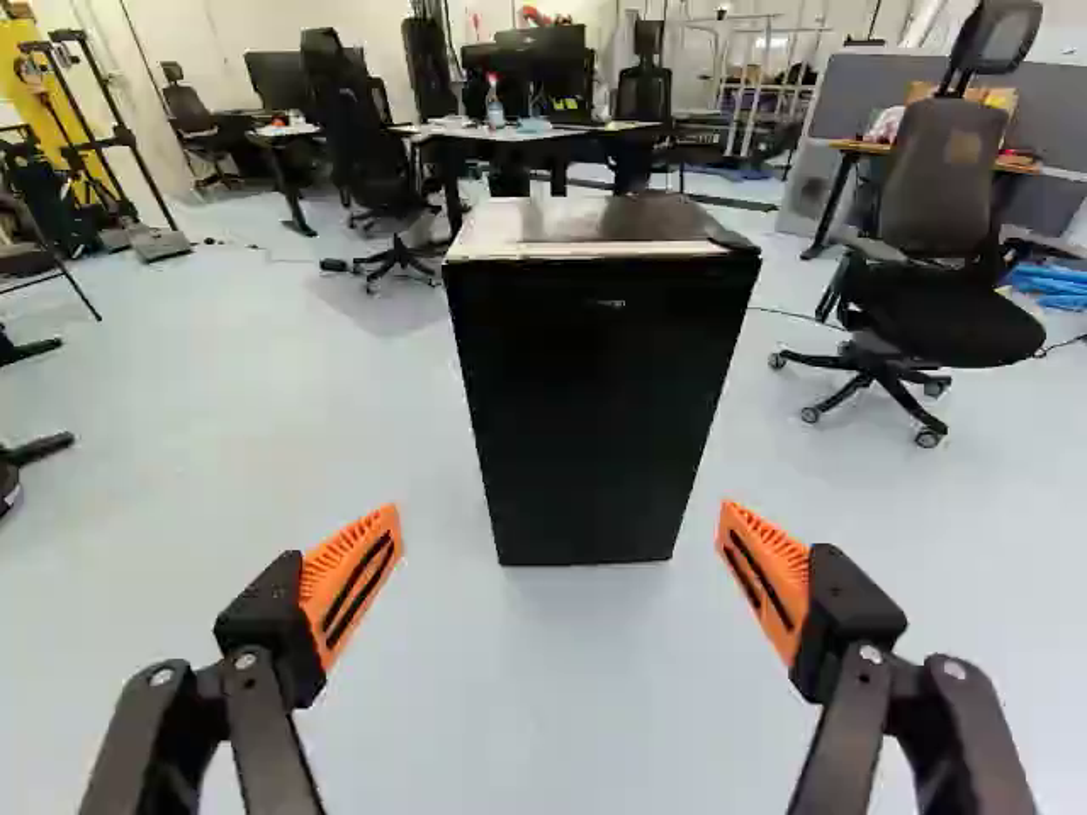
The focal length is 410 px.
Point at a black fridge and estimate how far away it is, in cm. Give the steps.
Position in the image: (597, 408)
Opposite edges: (461, 376), (726, 376)
Apparent span = 726 − 461 = 265 px
Actual span ≈ 46.4 cm
Depth = focal length × actual span / apparent span = 410 × 46.4 / 265 = 71.8 cm
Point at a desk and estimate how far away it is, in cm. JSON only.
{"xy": [540, 134], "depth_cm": 195.2}
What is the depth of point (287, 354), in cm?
201.5
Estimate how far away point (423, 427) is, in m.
1.548
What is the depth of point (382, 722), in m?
0.820
